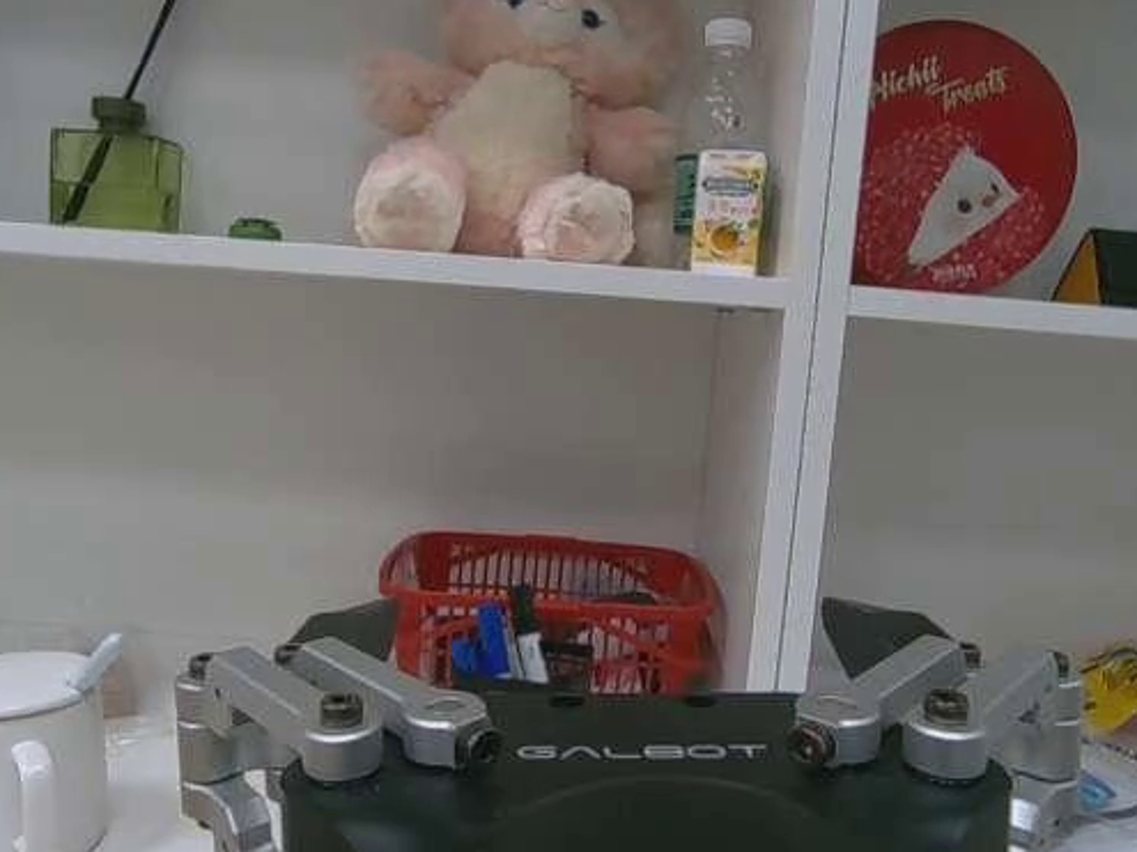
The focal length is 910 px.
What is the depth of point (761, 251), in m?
0.607
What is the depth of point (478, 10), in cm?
67.6
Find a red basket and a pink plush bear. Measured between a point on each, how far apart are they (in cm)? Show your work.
Red basket: pixel (651, 648), depth ≈ 62.2 cm
Pink plush bear: pixel (524, 152), depth ≈ 63.7 cm
Gap in the image plane ≈ 35.6 cm
Depth gap = 63.7 - 62.2 = 1.5 cm
Straight-line distance = sqrt(gap in the image plane^2 + depth gap^2) = sqrt(35.6^2 + 1.5^2) = 35.6 cm
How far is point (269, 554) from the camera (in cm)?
80.1
